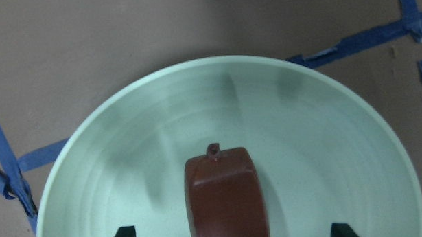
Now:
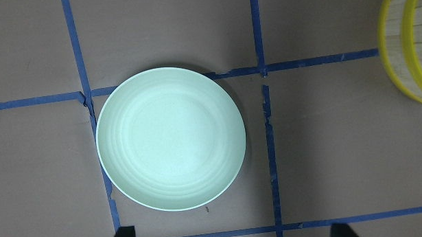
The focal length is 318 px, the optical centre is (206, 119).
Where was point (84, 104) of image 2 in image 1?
[8, 193]
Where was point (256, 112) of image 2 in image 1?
[413, 129]
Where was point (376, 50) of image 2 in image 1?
out of view
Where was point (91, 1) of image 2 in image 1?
out of view
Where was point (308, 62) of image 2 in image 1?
out of view
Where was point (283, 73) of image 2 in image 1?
out of view
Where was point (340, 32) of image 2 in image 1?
out of view
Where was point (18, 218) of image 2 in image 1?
out of view
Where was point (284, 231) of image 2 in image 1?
out of view
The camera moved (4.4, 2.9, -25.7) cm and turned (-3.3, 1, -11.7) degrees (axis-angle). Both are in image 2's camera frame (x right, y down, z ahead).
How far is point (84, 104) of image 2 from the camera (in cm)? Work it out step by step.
In image 1: (8, 193)
Lens distortion: small
Without the rotation = (8, 193) rotated by (3.3, -1, 11.7) degrees = (-7, 133)
Shift in x = -7 - 84 = -91 px
Pixels from centre = -7 - 206 = -213 px
Depth = (focal length · move right - pixels from centre · move ahead) / shift = (318 · 4.4 - (-213) · (-25.7)) / (-91) = (1399.2 - 5474.1) / (-91) = -4074.9 / (-91) = 44.8 cm
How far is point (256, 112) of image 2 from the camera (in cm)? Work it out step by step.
In image 1: (413, 129)
Lens distortion: small
Without the rotation = (413, 129) rotated by (3.3, -1, 11.7) degrees = (400, 151)
Shift in x = 400 - 256 = 144 px
Pixels from centre = 400 - 206 = 194 px
Depth = (focal length · move right - pixels from centre · move ahead) / shift = (318 · 4.4 - 194 · (-25.7)) / 144 = (1399.2 - (-4985.8)) / 144 = 6385 / 144 = 44.3 cm
